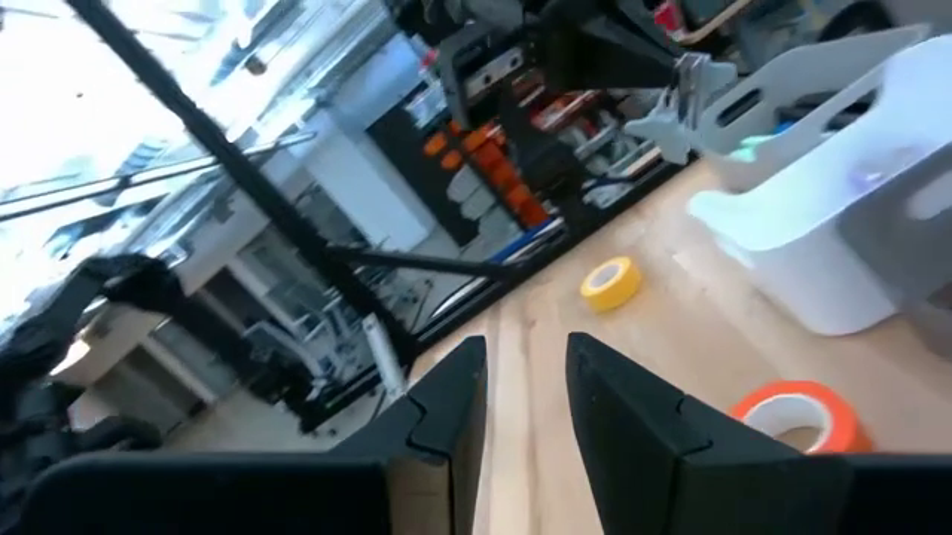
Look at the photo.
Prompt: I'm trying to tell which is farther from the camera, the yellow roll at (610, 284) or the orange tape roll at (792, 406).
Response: The yellow roll.

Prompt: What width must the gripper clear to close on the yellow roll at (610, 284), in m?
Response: 0.061m.

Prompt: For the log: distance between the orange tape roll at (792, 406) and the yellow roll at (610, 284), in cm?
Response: 24.7cm.

